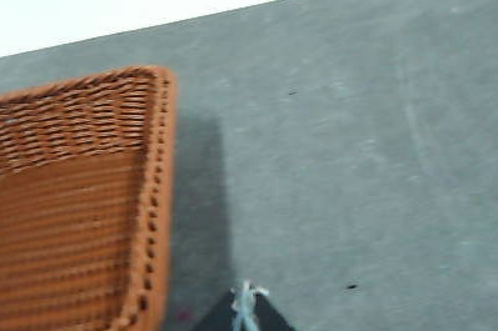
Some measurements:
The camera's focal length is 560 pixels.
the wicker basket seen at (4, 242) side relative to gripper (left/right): left
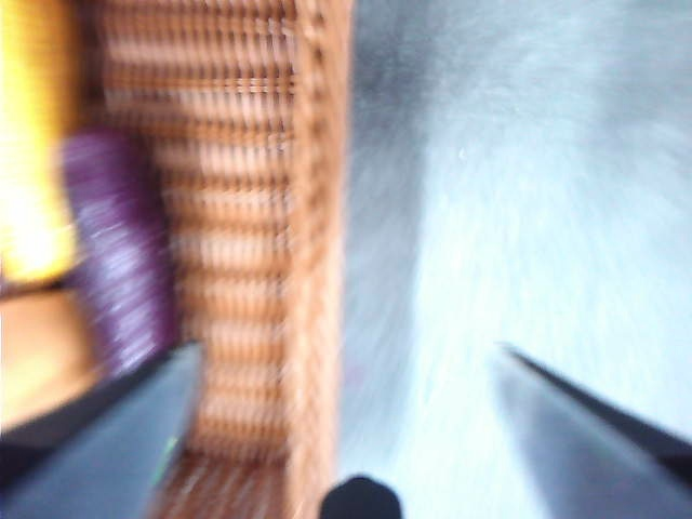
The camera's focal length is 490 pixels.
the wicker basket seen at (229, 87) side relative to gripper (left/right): left
